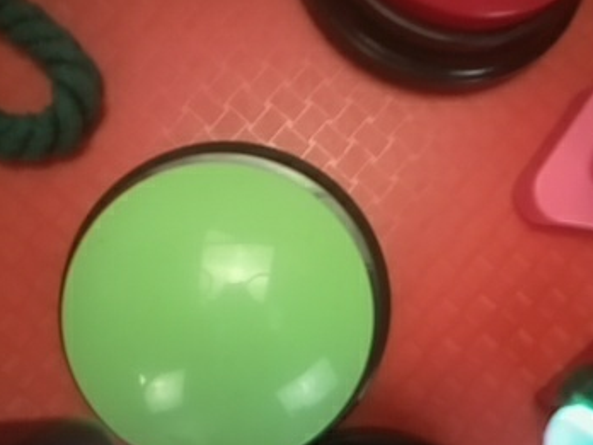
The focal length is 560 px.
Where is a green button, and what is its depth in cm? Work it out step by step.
Pixel: (227, 285)
Opposite edges: (113, 198), (335, 420)
Size in pixels = √((335 − 113)² + (420 − 198)²) = 314 px
True size ≈ 7.2 cm
Depth = focal length × true size ÷ size in pixels = 560 × 7.2 ÷ 314 = 12.8 cm
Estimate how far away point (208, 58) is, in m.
0.160
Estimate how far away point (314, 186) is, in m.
0.138
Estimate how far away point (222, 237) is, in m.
0.127
